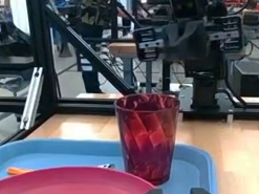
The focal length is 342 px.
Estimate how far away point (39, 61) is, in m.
0.756
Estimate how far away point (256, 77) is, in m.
2.467
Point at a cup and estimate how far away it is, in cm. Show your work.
Location: (148, 137)
Opposite edges: (121, 139), (175, 139)
Size in the image = 175 - 121 = 54 px
Real size ~ 7.5 cm
Depth = focal length * real size / size in the image = 342 * 7.5 / 54 = 47.5 cm
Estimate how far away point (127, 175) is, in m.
0.440
